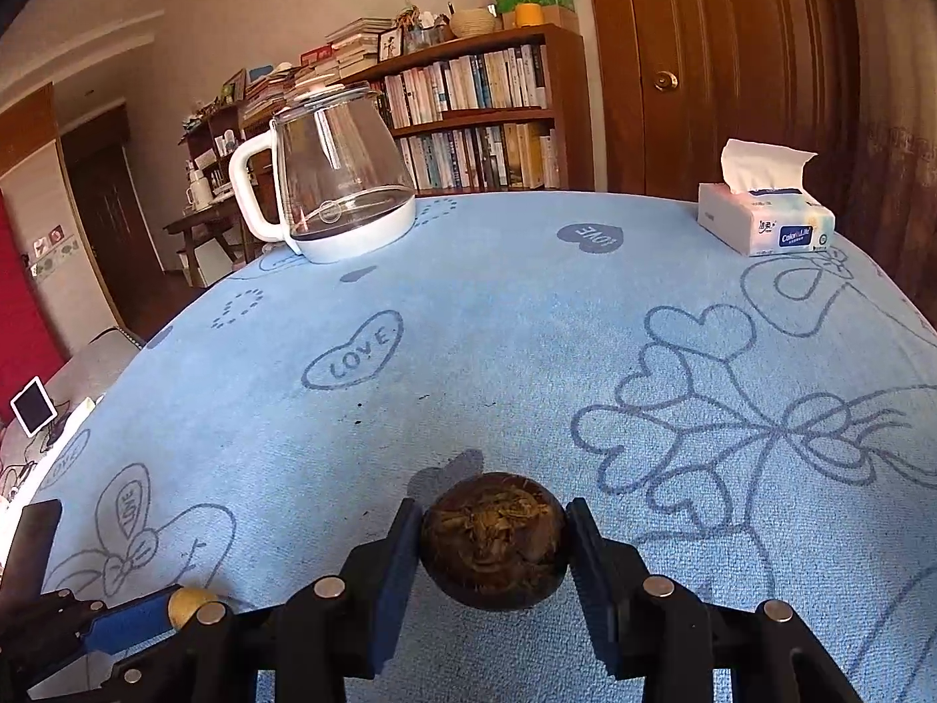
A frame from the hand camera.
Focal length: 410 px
> I'd like to know the width of the round dark brown fruit. In millimeters, please.
41 mm
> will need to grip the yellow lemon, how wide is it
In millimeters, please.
The camera can't see the yellow lemon from here.
